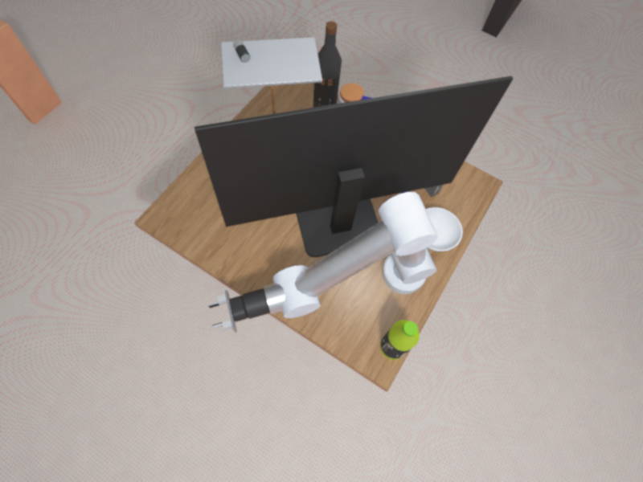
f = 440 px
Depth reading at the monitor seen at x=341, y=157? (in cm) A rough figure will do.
Approximately 94 cm.

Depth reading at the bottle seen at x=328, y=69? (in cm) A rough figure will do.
Approximately 124 cm.

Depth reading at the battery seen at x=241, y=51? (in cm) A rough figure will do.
Approximately 107 cm.

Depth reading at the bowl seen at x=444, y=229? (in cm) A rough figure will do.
Approximately 125 cm.

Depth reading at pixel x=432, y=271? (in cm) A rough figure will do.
Approximately 108 cm.

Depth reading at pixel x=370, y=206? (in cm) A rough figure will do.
Approximately 127 cm.

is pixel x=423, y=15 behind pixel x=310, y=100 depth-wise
Yes.

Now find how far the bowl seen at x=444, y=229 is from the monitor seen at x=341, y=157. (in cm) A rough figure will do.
Approximately 46 cm.

